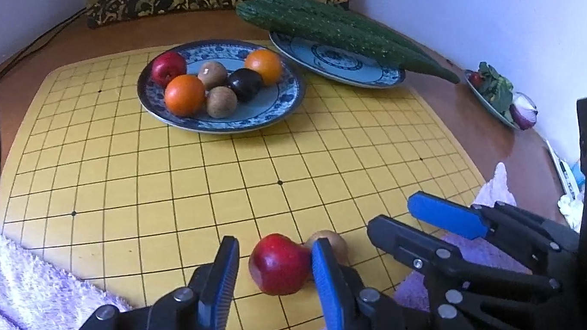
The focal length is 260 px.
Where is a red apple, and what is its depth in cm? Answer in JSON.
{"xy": [279, 263], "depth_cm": 11.4}
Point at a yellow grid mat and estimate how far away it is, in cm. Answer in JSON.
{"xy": [216, 184], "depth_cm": 16.8}
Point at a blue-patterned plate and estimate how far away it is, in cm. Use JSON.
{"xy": [284, 106], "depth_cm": 21.3}
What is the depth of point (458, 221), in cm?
13.4
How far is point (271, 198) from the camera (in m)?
0.169
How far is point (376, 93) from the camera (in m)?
0.275
